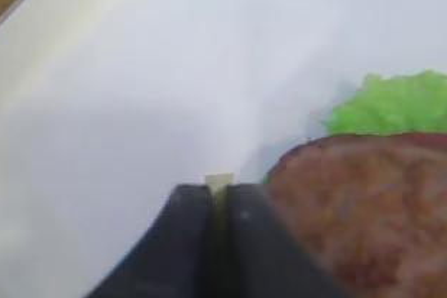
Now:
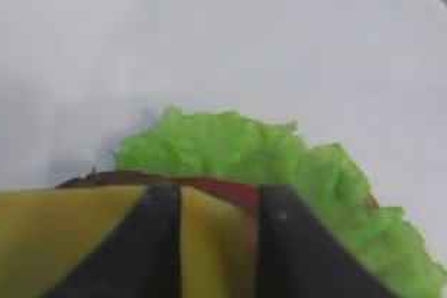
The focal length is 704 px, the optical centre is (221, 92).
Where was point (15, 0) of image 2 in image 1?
[212, 6]
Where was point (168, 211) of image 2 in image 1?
on the gripper
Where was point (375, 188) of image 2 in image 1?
out of view
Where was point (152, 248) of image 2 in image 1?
on the gripper
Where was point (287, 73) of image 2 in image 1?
out of view
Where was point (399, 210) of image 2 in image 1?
out of view
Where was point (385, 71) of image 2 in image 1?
out of view
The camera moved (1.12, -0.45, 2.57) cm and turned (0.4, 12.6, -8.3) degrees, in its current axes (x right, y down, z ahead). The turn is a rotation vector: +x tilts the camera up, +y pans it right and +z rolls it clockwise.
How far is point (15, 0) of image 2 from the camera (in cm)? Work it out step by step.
Same point in image 1: (212, 6)
Lens distortion: small
Without the rotation = (212, 6) rotated by (-0.4, -12.6, 8.3) degrees = (67, -3)
Parallax in x = 67 - 15 = 52 px
Pixels from centre = 67 - 221 = -154 px
Depth = (focal length · move right - pixels from centre · move ahead) / parallax = (704 · 1.12 - (-154) · 2.57) / 52 = (788.48 - (-395.78)) / 52 = 1184.26 / 52 = 22.8 cm
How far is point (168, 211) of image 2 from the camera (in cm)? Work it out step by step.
Same point in image 1: it moves with the camera, so can't triangulate
Depth ≈ 10.5 cm
